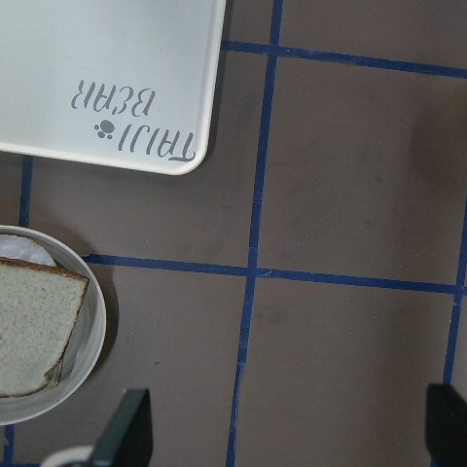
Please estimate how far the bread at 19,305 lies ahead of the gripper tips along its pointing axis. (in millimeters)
298 millimeters ahead.
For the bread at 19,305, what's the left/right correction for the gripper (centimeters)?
25.1 centimeters to the left, roughly.
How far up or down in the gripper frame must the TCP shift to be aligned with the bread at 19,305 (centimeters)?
Shift 4.4 centimeters down.
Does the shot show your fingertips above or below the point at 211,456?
The fingertips appear above the point at 211,456 in the shot.
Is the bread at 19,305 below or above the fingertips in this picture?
The bread at 19,305 appears above the fingertips in the picture.
